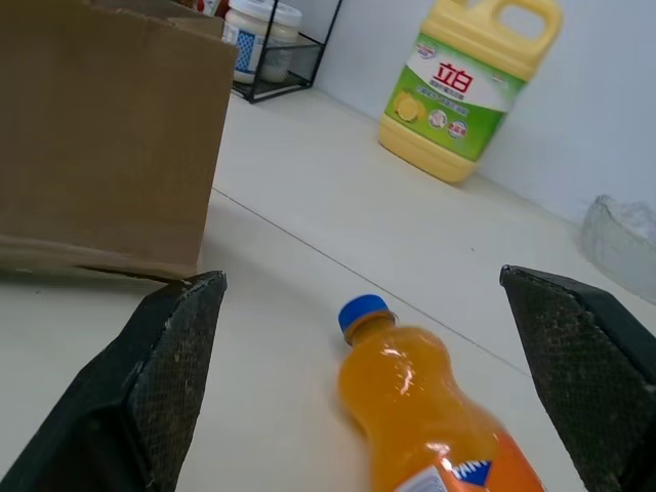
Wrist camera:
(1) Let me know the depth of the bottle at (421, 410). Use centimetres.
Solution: 16.2 centimetres
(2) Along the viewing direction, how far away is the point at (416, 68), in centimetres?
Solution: 48.4 centimetres
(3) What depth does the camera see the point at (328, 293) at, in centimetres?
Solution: 26.6 centimetres
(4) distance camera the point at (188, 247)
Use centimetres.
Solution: 20.4 centimetres
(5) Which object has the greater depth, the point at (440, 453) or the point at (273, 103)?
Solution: the point at (273, 103)
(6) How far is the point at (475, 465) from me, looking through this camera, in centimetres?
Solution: 14.3 centimetres
